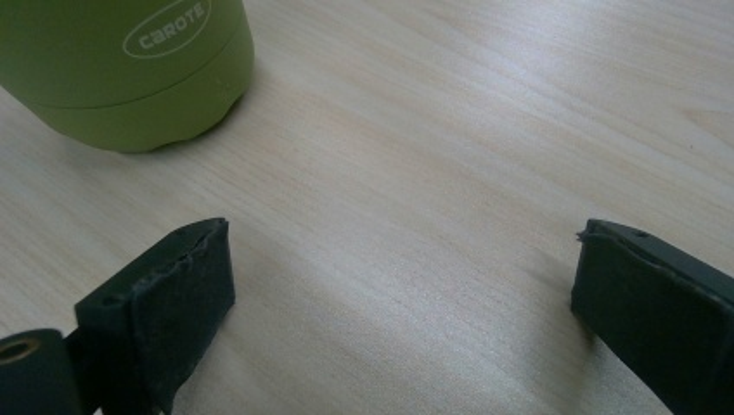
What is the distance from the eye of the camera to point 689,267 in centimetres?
6.1

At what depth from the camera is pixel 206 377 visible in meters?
0.092

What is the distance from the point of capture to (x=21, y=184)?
0.383ft

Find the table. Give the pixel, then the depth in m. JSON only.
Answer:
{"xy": [450, 130], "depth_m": 0.127}

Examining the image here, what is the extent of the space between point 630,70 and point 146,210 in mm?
175

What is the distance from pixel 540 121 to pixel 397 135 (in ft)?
0.163

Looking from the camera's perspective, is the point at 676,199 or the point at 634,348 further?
the point at 676,199

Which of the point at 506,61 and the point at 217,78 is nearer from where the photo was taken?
the point at 217,78

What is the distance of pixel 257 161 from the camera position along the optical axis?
0.396 ft

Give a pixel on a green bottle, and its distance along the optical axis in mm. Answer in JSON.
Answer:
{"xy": [122, 71], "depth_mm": 91}

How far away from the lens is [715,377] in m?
0.055

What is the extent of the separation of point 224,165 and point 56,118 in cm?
4.4

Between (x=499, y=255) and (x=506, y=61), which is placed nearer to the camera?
(x=499, y=255)

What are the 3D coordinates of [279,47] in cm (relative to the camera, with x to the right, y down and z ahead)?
(-3.3, -6.2, 14.4)

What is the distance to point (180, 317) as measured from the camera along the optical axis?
0.216 feet

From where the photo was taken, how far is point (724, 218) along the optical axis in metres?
0.112

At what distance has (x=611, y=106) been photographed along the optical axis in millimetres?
131

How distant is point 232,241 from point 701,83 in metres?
0.172

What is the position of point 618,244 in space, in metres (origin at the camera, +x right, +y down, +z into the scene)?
(0.047, 0.007, 0.070)
